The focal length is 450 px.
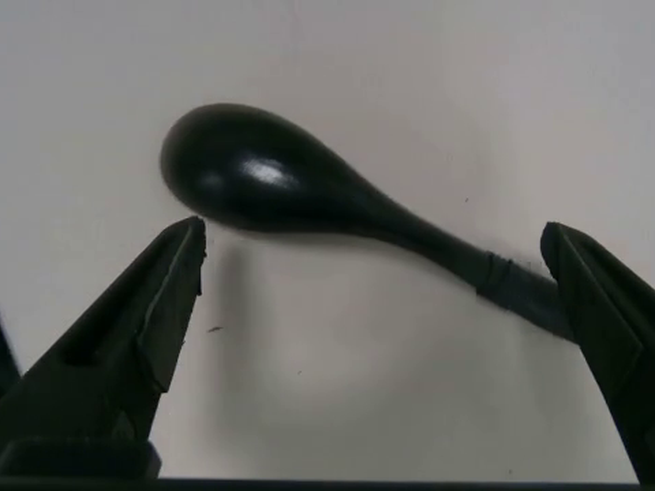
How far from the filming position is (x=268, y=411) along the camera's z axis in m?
0.157

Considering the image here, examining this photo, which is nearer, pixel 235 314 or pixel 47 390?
pixel 47 390

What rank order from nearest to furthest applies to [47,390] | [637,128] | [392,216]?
[47,390], [392,216], [637,128]

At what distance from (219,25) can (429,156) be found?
0.095 m

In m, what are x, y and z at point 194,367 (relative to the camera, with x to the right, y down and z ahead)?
(-0.046, 0.042, 0.155)

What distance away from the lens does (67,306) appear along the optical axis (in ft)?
0.490

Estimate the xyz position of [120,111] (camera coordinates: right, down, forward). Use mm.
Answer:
(-73, -47, 158)

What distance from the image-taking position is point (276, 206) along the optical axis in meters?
0.138

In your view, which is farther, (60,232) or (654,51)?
(654,51)

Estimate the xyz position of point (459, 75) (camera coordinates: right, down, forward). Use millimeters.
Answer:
(56, -72, 184)

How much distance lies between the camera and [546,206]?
0.186 m

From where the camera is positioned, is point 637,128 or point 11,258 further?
point 637,128

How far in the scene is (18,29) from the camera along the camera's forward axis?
0.155 metres

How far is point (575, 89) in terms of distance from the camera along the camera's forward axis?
19.5cm

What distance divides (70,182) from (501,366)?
174 millimetres

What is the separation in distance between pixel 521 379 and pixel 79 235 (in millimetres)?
174

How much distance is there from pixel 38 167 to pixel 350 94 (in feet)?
0.372

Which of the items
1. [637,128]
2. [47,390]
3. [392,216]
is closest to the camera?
[47,390]

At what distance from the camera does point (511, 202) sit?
18.3 cm

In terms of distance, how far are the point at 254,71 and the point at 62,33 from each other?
0.219 ft

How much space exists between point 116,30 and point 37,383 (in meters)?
0.137

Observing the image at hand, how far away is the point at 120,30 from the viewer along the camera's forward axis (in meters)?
0.161

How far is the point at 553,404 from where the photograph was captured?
7.02 inches
